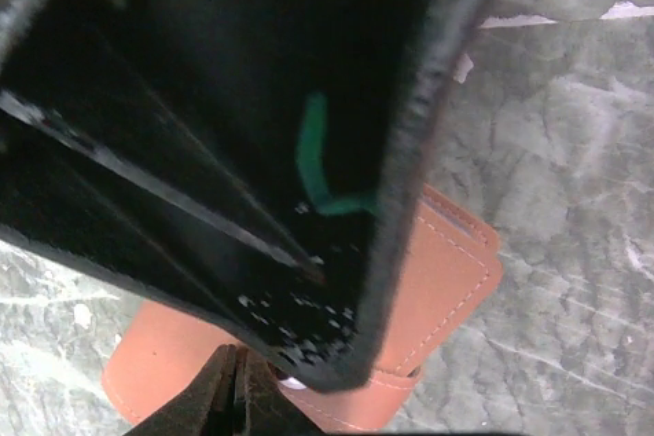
does the tool need to go right to center on the wallet
True or false?
=> true
Give the depth of the wallet relative to the camera. Measure in m. No need to be exact. Number only.
=> 0.13
